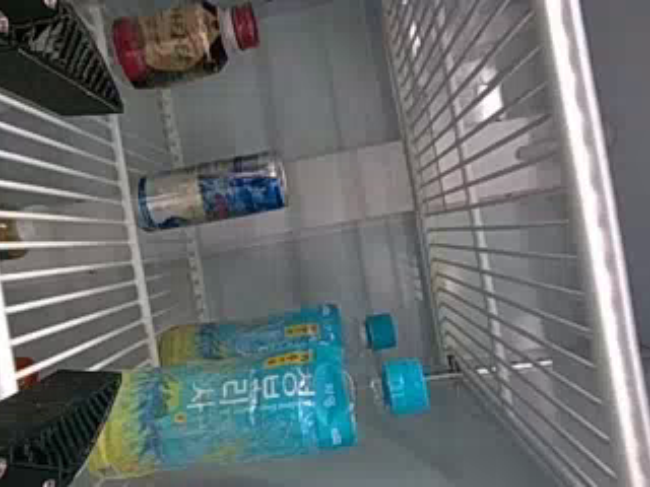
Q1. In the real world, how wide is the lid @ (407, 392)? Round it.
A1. Around 1 in.

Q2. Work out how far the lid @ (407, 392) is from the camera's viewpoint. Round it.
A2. Around 10 in.

